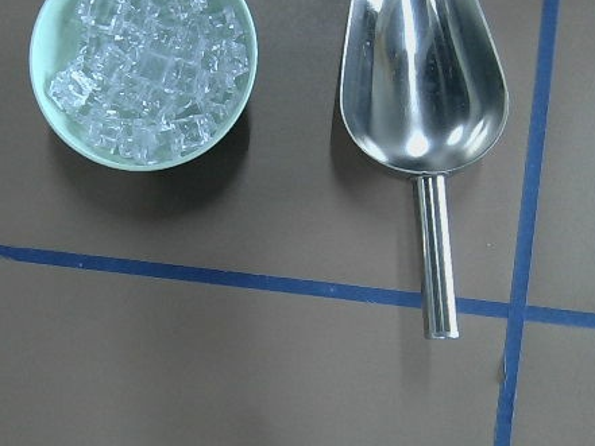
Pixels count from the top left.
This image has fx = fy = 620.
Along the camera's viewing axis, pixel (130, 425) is 40.3 cm out.
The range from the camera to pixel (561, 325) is 40.9 cm.
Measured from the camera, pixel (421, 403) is 40.5 cm away.
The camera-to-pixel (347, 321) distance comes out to 40.9 cm.
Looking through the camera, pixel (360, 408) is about 40.5 cm away.
